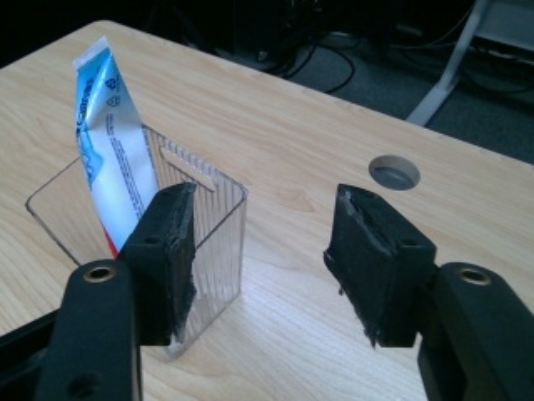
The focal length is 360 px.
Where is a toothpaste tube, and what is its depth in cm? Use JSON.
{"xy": [114, 146], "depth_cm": 22.3}
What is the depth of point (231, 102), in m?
0.453
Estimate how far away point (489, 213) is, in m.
0.330
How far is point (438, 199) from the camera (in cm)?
34.2
